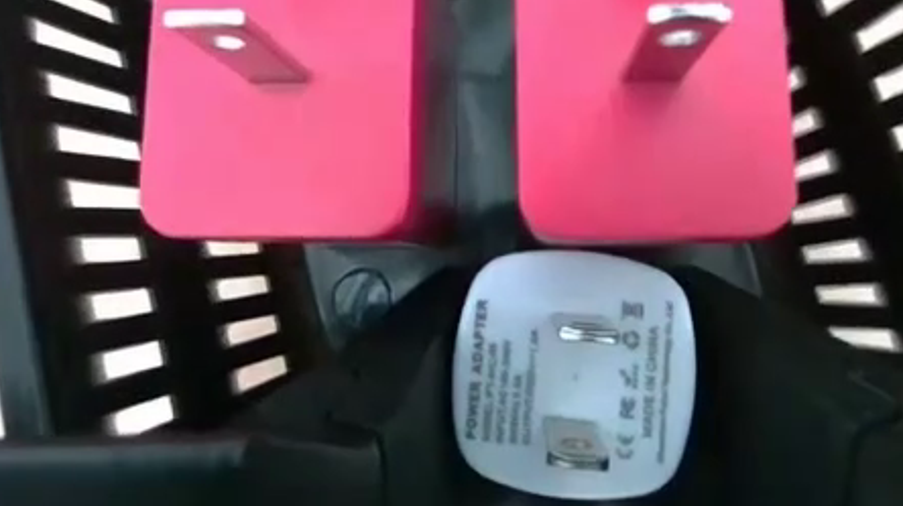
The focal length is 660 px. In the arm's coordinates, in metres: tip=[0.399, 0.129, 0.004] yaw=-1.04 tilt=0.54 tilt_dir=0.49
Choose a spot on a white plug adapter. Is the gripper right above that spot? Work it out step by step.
White plug adapter: pixel (574, 376)
Spot straight below the gripper: (564, 287)
Offset right in the picture: about -0.003 m
Offset up in the picture: about -0.011 m
Picture right, in the arm's axes = (cos(yaw), sin(yaw)) = (cos(-1.04), sin(-1.04)) = (0.506, -0.862)
Picture up, in the arm's axes = (-sin(yaw), cos(yaw)) = (0.862, 0.506)
Move = offset right * picture right + offset up * picture up = -0.003 * (0.506, -0.862) + (-0.011) * (0.862, 0.506) = (-0.011, -0.003) m
Goal = tip + move = (0.399, 0.129) + (-0.011, -0.003) = (0.388, 0.126) m
Distance to move = sqrt((-0.011)^2 + (-0.003)^2) = 0.011 m
Lined up (within 0.02 m)? 0.011 < 0.02, so yes
